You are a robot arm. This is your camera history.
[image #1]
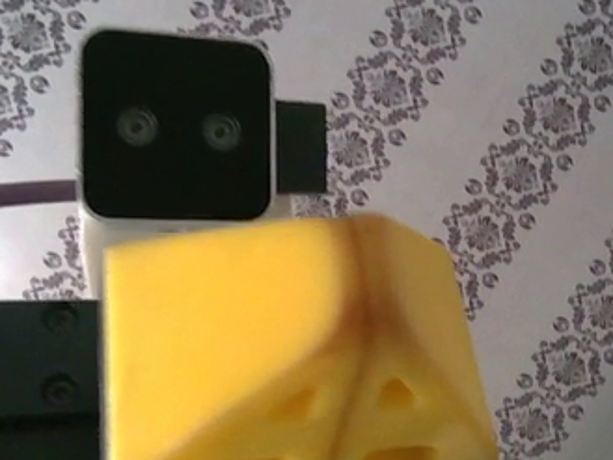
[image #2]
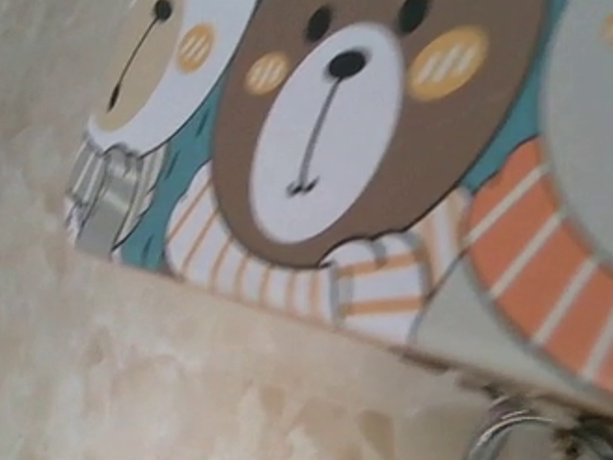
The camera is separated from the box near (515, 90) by 66 mm.
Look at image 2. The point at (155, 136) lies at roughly 113 mm from the camera.
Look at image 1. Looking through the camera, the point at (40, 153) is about 625 mm away.
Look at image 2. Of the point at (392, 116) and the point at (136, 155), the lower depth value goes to the point at (392, 116).
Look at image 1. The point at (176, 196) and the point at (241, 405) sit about 96 mm from each other.
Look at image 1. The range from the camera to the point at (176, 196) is 168 mm.
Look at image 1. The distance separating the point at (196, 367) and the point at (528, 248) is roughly 587 mm.
